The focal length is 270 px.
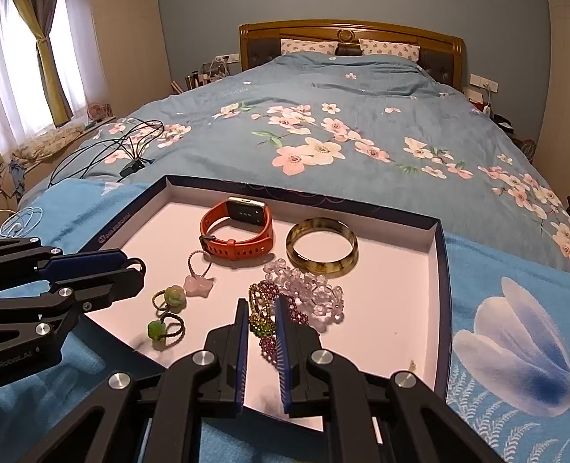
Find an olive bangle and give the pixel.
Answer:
[322, 246]

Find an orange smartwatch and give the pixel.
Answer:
(241, 226)

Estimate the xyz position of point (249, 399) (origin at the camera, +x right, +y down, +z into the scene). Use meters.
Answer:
(-0.019, 0.100, 0.139)

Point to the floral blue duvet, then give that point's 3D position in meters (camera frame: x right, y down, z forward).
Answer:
(324, 120), at (0.115, -0.307, 0.704)

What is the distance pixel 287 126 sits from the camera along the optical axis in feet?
1.95

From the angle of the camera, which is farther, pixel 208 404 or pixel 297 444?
pixel 297 444

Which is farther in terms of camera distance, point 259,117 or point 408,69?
point 408,69

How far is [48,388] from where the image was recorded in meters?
0.12

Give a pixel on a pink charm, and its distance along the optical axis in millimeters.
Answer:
(199, 286), 199 millimeters

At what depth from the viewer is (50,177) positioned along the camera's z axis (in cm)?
70.2

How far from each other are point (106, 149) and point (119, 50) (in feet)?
6.30

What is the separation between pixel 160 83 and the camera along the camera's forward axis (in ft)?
7.60

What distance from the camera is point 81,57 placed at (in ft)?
5.22

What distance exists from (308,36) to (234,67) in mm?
786

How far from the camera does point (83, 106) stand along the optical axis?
189.5cm

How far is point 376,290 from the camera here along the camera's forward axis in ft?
0.65

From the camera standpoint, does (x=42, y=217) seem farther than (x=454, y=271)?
Yes

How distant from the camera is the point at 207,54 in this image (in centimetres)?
213.4

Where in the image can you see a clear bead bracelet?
(309, 288)

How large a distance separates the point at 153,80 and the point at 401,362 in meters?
2.98

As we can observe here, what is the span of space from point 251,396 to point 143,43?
2.96 metres

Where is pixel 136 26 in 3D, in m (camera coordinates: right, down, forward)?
(-1.354, -2.002, 1.751)

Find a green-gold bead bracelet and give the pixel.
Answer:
[260,316]
